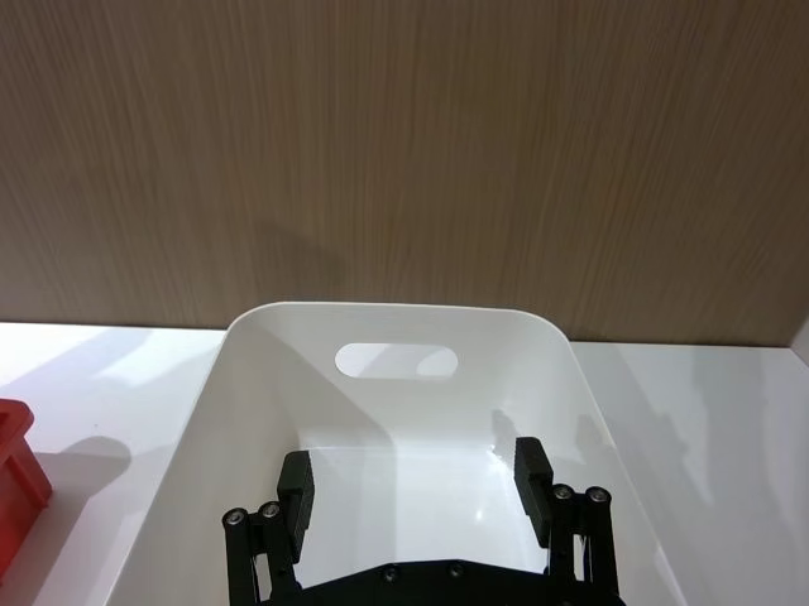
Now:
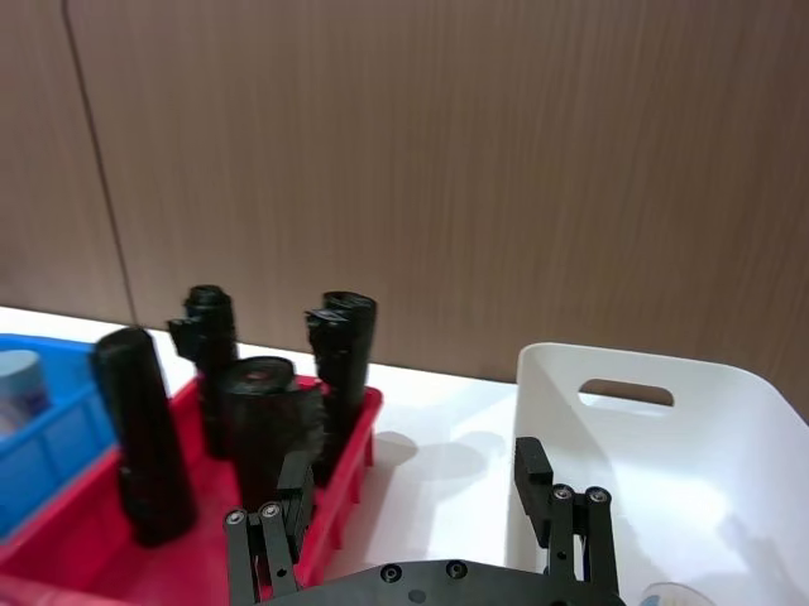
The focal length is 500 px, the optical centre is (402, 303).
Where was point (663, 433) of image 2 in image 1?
[448, 398]
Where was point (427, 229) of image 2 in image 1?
[115, 131]
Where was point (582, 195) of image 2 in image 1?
[329, 68]
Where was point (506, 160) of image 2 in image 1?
[204, 13]
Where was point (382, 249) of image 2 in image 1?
[55, 166]
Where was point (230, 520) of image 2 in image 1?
on the gripper
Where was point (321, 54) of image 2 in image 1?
out of view
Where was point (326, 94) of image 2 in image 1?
out of view
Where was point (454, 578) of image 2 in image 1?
on the gripper
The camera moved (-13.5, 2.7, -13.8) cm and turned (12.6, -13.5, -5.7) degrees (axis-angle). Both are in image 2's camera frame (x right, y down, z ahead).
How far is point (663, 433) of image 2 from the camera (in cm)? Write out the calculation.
Same point in image 1: (448, 398)
Lens distortion: small
Corrected for the turn = (448, 398) rotated by (-12.6, 13.5, 5.7) degrees = (563, 539)
Disparity in y = 539 - 433 = 106 px
Pixels from centre = 539 - 303 = 236 px
Depth = (focal length * move down - pixels from centre * move ahead) / disparity = (500 * 2.7 - 236 * (-13.8)) / 106 = (1350 - (-3256.8)) / 106 = 4606.8 / 106 = 43.5 cm
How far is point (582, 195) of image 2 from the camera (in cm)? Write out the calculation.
Same point in image 1: (329, 68)
Lens distortion: small
Corrected for the turn = (329, 68) rotated by (-12.6, 13.5, 5.7) degrees = (465, 192)
Disparity in x = 465 - 582 = -117 px
Pixels from centre = 465 - 402 = 63 px
Depth = (focal length * move right - pixels from centre * move ahead) / disparity = (500 * (-13.5) - 63 * (-13.8)) / (-117) = (-6750 - (-869.4)) / (-117) = -5880.6 / (-117) = 50.3 cm
